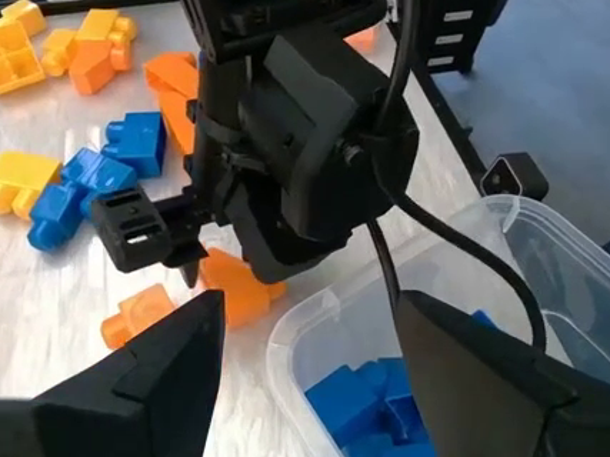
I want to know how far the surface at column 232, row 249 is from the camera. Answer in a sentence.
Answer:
The estimated depth of the surface at column 232, row 249 from the camera is 42 centimetres.
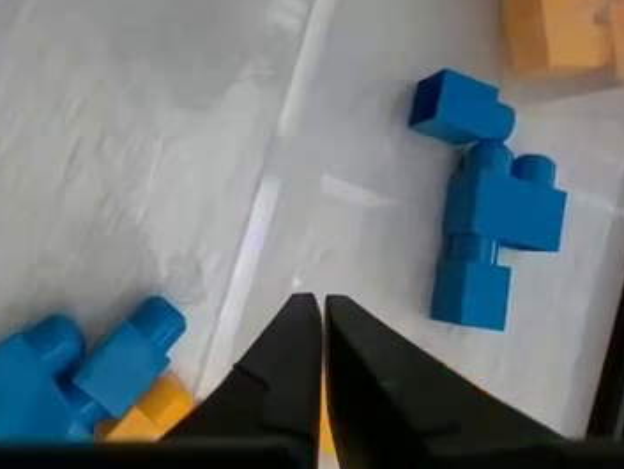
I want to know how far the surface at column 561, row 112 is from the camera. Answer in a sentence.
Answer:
The estimated depth of the surface at column 561, row 112 from the camera is 40 centimetres.
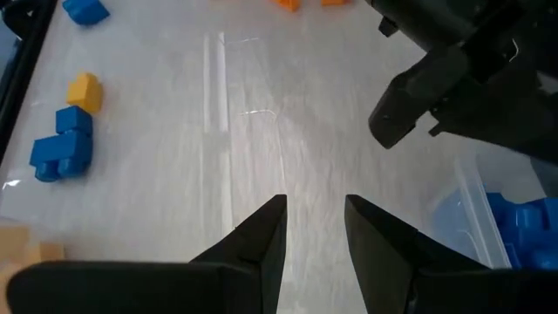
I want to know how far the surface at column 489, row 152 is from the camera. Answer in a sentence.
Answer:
The estimated depth of the surface at column 489, row 152 from the camera is 34 centimetres.
